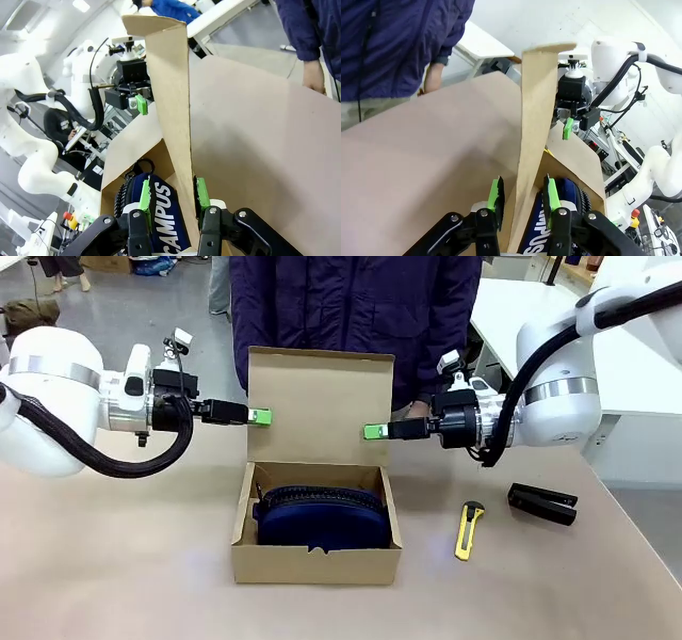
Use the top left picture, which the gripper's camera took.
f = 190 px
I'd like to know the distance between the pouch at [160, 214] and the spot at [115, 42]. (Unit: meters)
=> That's roughly 0.330 m.
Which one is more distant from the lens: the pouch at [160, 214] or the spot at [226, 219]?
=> Looks like the pouch at [160, 214].
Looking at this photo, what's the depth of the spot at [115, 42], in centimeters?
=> That's 35.4 cm.
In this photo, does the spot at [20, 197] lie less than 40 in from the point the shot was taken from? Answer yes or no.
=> no
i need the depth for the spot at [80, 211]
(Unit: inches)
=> Depth: 27.0 in.
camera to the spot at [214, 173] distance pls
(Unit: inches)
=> That's 13.3 in.
